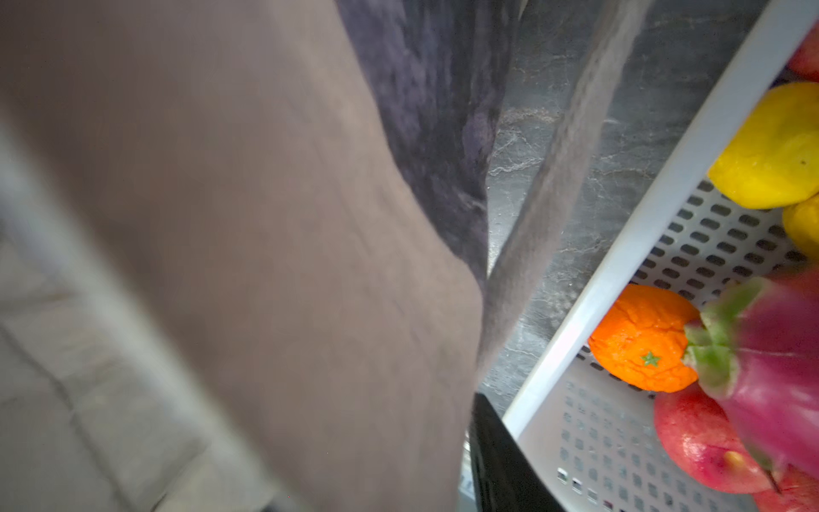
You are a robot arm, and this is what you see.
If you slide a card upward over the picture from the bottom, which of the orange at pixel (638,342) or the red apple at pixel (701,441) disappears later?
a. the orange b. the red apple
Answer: a
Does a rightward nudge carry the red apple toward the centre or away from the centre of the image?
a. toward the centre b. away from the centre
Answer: b
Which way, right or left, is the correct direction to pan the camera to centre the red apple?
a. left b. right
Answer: b
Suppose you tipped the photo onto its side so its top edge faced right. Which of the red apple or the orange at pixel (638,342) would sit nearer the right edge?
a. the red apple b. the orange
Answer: b
